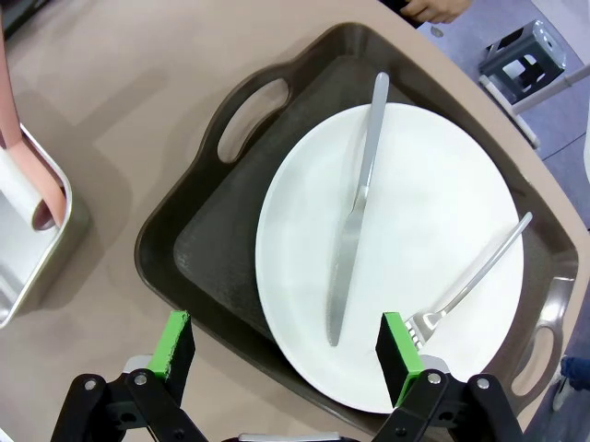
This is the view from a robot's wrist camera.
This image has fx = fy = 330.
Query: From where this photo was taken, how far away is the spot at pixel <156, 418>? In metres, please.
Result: 0.074 metres
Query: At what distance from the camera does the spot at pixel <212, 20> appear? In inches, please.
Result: 10.6 inches
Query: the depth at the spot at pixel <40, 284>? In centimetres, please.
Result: 19.1 centimetres
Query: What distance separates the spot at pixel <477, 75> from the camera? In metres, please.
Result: 1.374 metres
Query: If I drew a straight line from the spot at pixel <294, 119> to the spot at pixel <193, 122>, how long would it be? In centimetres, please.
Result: 8.4 centimetres
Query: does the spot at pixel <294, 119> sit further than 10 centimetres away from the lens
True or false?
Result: true
